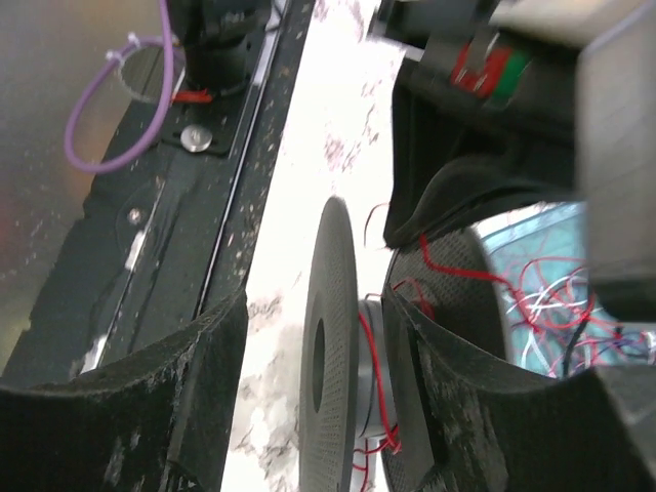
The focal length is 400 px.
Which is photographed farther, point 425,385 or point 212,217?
point 212,217

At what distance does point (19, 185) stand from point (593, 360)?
553mm

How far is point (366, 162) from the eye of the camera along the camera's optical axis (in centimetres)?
43.6

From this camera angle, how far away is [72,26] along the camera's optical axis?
0.447 m

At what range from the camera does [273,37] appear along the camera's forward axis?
19.70 inches

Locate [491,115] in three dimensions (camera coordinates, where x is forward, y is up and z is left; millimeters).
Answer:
(87, 29, -35)

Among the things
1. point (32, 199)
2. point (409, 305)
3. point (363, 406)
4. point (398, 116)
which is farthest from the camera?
point (32, 199)

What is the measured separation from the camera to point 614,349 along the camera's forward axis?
38.5 centimetres

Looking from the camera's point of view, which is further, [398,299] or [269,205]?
[269,205]

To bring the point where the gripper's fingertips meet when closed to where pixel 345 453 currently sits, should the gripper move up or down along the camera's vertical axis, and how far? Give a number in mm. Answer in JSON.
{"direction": "down", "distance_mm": 53}

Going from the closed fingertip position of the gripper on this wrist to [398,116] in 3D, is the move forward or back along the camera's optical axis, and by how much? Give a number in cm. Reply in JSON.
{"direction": "forward", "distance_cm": 2.1}

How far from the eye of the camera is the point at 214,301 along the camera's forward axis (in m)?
0.354

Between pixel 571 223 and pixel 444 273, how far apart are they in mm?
314

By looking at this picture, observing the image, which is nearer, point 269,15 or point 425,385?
point 425,385

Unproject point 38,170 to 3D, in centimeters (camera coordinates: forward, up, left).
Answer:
(36.7, 7.2, 27.0)

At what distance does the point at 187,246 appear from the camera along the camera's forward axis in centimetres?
36.5

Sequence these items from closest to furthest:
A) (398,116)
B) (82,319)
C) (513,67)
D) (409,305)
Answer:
(513,67) → (409,305) → (398,116) → (82,319)

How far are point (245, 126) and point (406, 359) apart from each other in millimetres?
379

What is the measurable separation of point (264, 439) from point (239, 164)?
10.17 inches

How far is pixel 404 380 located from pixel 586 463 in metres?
0.073

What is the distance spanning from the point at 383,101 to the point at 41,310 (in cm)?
40.3

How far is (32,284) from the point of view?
0.325m

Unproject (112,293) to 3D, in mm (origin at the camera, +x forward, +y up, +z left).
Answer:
(333, -38, 182)

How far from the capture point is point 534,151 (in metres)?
0.086

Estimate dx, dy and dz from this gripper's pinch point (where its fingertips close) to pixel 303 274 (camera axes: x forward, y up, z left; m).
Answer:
(0.220, -0.004, 0.018)

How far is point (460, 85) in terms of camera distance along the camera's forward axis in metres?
0.093

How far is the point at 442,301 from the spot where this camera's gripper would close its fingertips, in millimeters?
96
